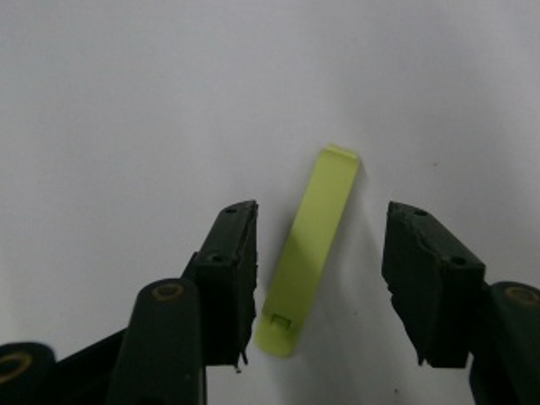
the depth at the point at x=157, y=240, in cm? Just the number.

13

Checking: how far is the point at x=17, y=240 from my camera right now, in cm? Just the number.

13

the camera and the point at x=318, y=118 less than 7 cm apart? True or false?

false

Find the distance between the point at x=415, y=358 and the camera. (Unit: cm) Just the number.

11

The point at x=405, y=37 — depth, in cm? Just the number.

13

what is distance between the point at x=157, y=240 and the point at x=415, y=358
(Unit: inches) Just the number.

4

